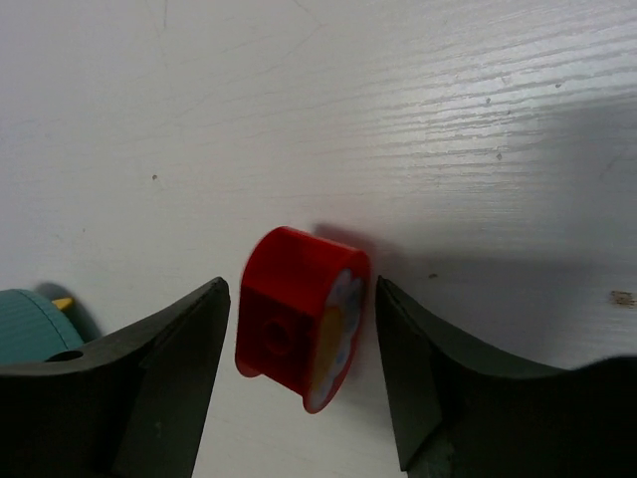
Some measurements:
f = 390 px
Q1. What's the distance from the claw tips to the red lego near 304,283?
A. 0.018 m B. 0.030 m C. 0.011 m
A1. B. 0.030 m

